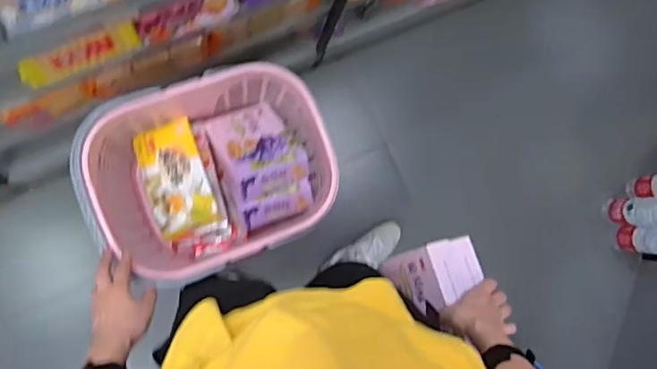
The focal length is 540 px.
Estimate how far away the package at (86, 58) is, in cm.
94.8
